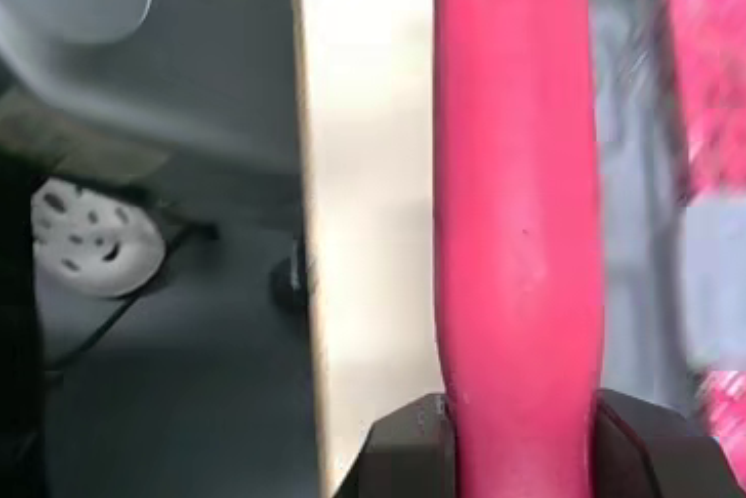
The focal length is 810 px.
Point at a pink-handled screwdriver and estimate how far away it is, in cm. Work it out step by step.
Pixel: (517, 234)
Edges: (442, 368), (600, 366)
Apparent size = √((600 − 442)² + (368 − 366)²) = 158 px
Real size ≈ 1.8 cm
Depth = focal length × real size / apparent size = 810 × 1.8 / 158 = 9.2 cm
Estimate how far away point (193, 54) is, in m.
0.264
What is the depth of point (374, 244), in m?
0.157
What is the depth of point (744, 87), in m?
0.148
